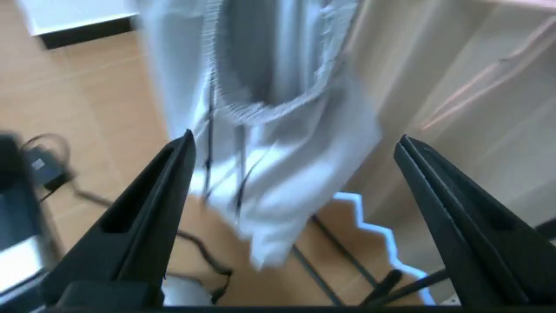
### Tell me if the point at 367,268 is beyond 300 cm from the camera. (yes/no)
no

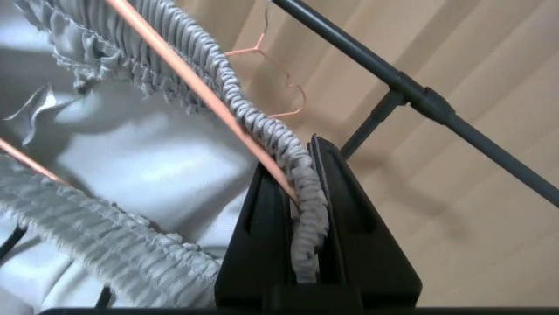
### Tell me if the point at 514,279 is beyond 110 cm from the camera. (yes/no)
no

